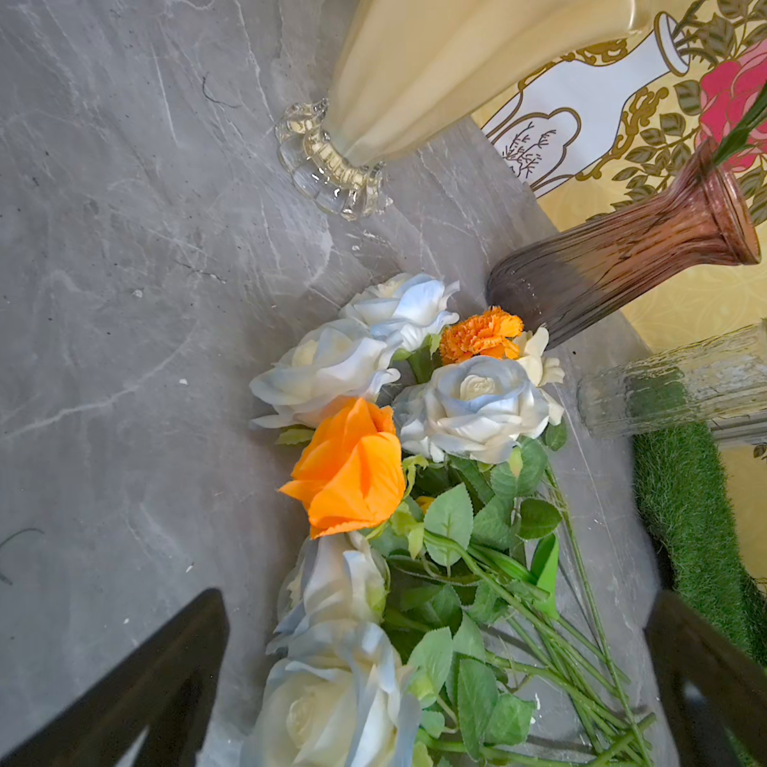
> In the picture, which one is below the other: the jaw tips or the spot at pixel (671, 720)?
In the picture, the spot at pixel (671, 720) is below the jaw tips.
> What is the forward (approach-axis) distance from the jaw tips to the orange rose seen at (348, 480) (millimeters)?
95 mm or so.
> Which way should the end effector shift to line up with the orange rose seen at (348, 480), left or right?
From what I can see, left.
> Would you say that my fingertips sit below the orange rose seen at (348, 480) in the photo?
Yes.
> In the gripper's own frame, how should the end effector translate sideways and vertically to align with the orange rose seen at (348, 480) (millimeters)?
It's 38 mm to the left and 45 mm down.
